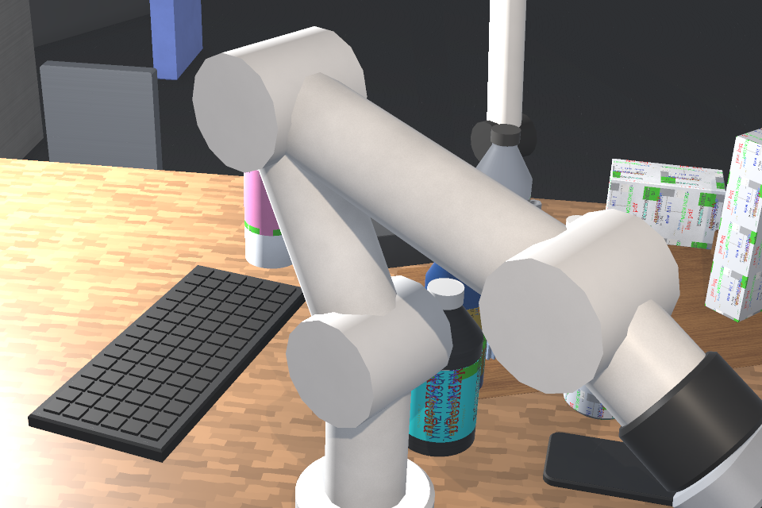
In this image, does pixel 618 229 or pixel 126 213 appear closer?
pixel 618 229

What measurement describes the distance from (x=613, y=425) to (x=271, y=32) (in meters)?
3.455

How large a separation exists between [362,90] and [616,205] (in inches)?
24.08

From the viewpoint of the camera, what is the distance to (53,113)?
2628 mm

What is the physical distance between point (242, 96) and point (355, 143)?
0.087 metres

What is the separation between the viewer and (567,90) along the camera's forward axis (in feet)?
12.552

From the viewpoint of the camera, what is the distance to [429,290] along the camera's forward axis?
935mm

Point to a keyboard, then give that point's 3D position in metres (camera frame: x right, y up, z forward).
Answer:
(170, 363), at (-0.193, -0.101, 1.060)

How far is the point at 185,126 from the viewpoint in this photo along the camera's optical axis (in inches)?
134.54

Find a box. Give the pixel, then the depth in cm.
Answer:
[670,199], 132.5 cm

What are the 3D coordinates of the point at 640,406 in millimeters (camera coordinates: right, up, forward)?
(142, -83, 636)

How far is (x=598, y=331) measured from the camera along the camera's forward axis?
2.021ft

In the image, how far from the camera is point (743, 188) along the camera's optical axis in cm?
114.5

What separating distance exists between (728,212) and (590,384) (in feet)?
1.877

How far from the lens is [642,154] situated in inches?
131.69

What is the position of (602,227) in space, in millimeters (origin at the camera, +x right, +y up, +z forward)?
(127, 15, 666)

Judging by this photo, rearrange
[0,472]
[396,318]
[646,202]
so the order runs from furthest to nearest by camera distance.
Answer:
[646,202] → [0,472] → [396,318]

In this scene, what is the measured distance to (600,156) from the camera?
10.886 feet
